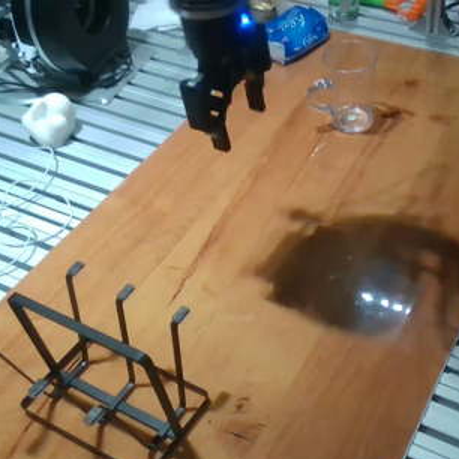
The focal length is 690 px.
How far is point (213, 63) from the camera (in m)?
0.738
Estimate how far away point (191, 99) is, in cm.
74.1
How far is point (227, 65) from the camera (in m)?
0.758
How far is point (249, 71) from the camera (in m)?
0.793
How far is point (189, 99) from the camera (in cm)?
74.2
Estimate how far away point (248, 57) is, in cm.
77.6
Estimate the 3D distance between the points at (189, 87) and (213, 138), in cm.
8.0
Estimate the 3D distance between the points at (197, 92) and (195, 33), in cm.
5.9
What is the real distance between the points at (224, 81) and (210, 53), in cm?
4.2
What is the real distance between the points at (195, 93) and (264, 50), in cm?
13.0
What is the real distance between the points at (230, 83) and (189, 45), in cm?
5.8
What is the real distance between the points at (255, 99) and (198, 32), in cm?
15.0
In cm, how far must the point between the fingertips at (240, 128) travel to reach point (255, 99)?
4.1
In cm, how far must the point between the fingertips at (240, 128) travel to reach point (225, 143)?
4.6
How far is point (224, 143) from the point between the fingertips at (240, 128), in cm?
4.7
